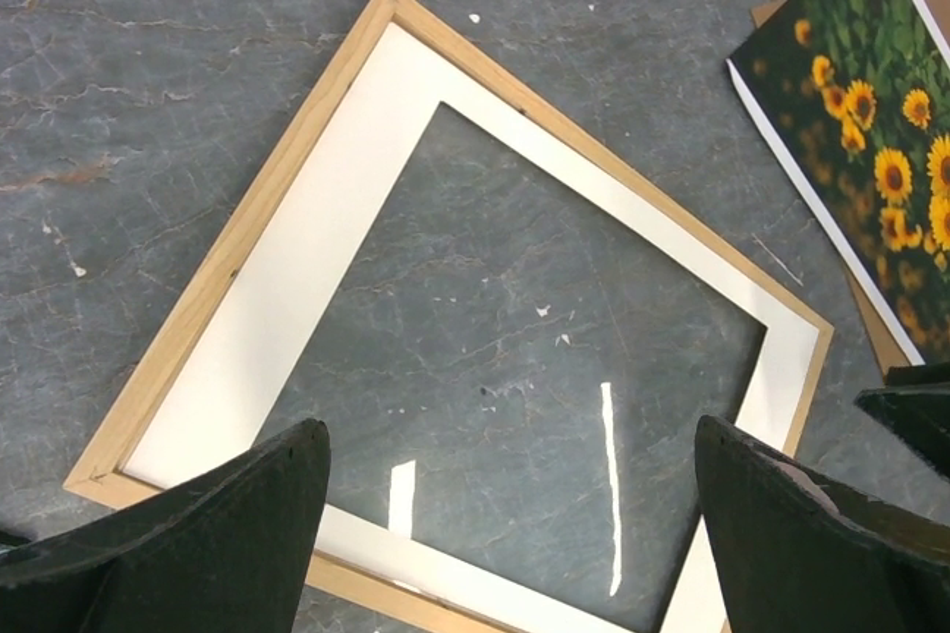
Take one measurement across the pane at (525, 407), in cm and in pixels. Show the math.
Real size ≈ 25.7 cm
Endpoints: (447, 553), (623, 228)
Size in pixels = √((623 - 447)² + (553 - 228)²) = 370 px
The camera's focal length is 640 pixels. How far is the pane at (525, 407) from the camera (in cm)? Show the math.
Distance = focal length × real size / size in pixels = 640 × 25.7 / 370 = 44.5 cm
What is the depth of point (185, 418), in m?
0.33
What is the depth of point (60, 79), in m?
0.32
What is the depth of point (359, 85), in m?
0.39
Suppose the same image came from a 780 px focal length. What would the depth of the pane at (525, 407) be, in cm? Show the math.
Distance = focal length × real size / size in pixels = 780 × 25.7 / 370 = 54.2 cm
